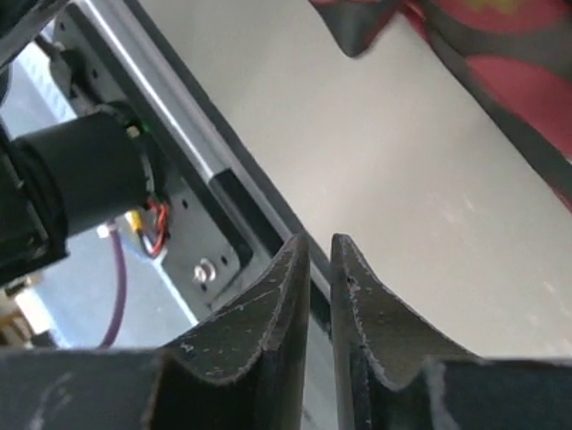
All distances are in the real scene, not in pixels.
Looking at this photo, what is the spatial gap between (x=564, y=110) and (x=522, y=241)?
5.6 cm

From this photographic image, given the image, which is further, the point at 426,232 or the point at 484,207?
the point at 426,232

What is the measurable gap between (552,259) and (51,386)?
6.99 inches

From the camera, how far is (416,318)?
0.302ft

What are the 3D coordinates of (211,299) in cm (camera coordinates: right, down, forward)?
(-4.5, 5.2, 35.4)

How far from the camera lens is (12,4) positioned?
0.10m

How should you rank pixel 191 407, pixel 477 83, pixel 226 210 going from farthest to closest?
1. pixel 226 210
2. pixel 477 83
3. pixel 191 407

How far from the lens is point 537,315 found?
19.4 centimetres

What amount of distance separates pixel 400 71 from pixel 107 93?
214mm

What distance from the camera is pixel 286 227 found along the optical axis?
288 mm

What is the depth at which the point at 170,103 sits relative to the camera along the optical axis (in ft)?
1.04

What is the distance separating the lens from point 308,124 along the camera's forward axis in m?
0.24

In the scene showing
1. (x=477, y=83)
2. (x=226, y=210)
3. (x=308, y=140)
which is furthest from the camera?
(x=226, y=210)

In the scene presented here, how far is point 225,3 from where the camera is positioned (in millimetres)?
247

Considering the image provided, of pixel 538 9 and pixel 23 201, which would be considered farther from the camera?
pixel 23 201

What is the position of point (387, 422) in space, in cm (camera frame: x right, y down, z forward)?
(0.8, 1.7, 4.6)

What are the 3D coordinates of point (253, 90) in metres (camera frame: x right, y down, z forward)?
(-0.015, -0.058, 0.257)

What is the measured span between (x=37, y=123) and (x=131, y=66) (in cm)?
19.0

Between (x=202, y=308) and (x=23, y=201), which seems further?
(x=202, y=308)

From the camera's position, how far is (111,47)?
1.103 ft

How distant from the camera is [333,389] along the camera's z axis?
0.31 m

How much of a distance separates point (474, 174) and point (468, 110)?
0.075 ft

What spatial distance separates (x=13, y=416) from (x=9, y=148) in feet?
0.93
